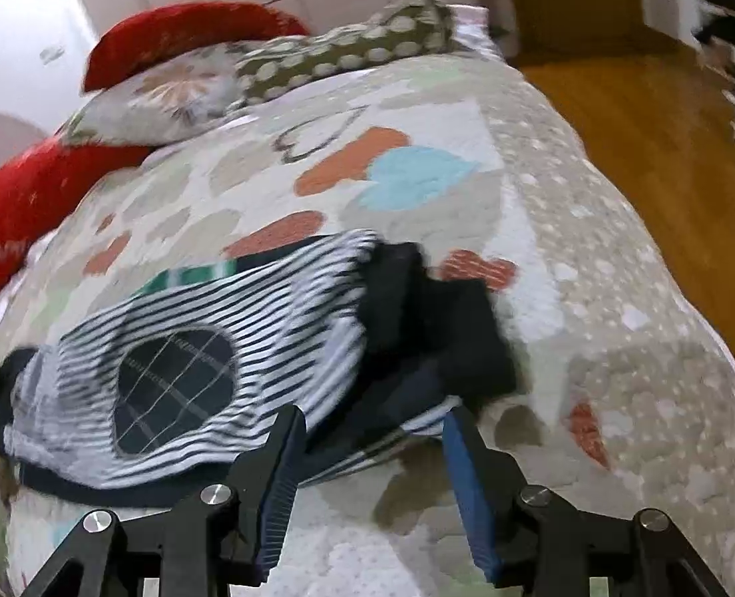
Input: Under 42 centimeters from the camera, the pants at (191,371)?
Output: Yes
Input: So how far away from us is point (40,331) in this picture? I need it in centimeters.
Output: 39.9 centimeters
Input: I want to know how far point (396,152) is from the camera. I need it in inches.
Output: 13.8 inches
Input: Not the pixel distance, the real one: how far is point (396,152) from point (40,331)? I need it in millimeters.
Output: 478 millimeters
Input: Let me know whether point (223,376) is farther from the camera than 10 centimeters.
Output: Yes
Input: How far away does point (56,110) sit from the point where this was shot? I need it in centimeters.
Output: 152.4 centimeters
